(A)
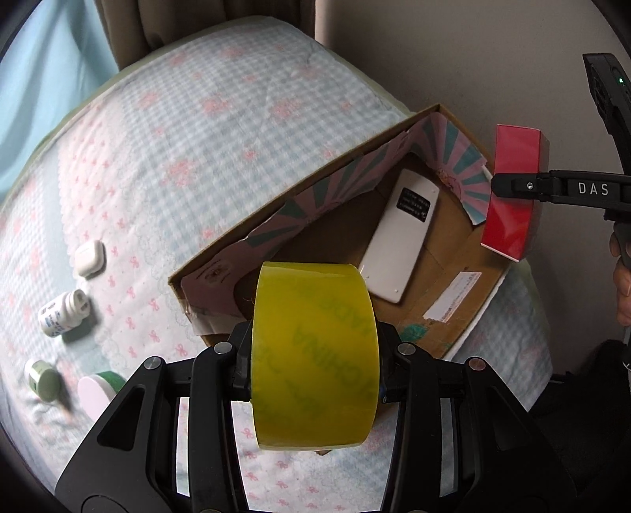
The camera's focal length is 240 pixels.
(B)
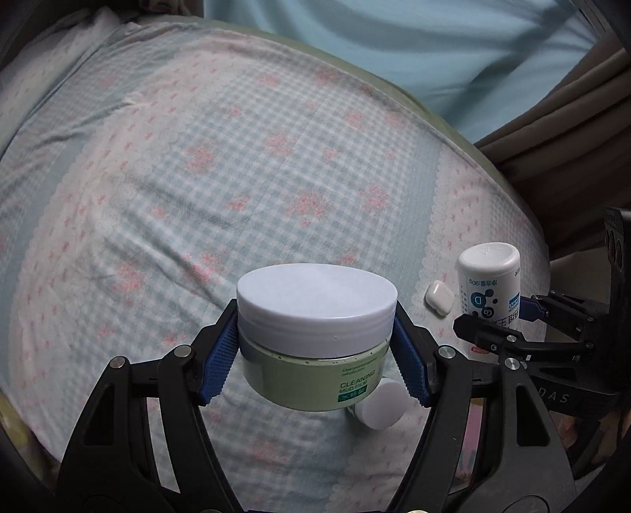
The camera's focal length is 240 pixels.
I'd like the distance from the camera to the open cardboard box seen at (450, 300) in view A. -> Measured from the camera, the open cardboard box seen at (450, 300) in view A is 0.199 m away.
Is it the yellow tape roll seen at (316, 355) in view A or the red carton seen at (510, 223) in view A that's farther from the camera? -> Of the yellow tape roll seen at (316, 355) in view A and the red carton seen at (510, 223) in view A, the camera is farther from the red carton.
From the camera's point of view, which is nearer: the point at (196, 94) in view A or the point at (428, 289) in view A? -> Looking at the point at (196, 94) in view A and the point at (428, 289) in view A, what sits nearer the lens is the point at (428, 289) in view A.
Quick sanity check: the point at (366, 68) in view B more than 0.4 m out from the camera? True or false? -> true
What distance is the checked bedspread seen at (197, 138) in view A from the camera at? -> The checked bedspread seen at (197, 138) in view A is at a depth of 0.285 m.
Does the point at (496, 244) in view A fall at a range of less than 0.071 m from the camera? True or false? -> false
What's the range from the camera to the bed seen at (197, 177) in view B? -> Along the camera's viewing axis, the bed seen at (197, 177) in view B is 0.294 m out.
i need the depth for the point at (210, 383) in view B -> Seen from the camera, the point at (210, 383) in view B lies at a depth of 0.064 m.
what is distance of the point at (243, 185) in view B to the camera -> The point at (243, 185) in view B appears at a camera distance of 0.309 m.
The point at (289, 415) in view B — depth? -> From the lens, the point at (289, 415) in view B is about 0.249 m away.
